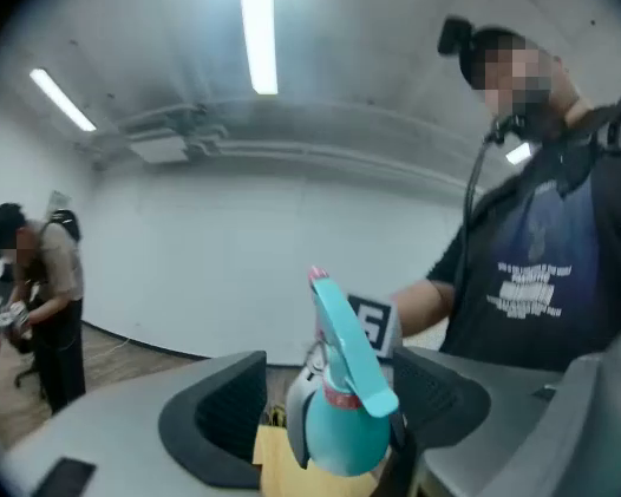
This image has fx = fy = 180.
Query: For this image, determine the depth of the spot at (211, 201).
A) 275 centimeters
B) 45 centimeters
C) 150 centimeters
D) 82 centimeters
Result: A) 275 centimeters
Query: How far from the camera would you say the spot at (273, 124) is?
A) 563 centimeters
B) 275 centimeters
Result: B) 275 centimeters
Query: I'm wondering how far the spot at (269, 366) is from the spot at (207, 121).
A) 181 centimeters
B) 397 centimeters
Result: B) 397 centimeters
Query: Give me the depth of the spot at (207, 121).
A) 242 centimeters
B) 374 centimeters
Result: A) 242 centimeters
